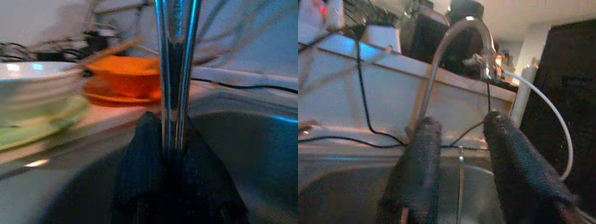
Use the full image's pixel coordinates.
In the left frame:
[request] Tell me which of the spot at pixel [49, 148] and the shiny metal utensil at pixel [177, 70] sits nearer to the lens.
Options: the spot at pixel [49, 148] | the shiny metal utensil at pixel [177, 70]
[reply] the shiny metal utensil at pixel [177, 70]
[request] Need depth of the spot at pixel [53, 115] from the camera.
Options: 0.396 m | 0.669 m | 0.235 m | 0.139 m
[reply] 0.235 m
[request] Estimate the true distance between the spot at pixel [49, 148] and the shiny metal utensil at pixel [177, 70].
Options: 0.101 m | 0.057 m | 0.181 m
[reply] 0.181 m
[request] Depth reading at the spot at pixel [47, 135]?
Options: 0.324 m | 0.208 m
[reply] 0.208 m
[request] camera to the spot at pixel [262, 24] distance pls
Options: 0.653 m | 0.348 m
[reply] 0.348 m
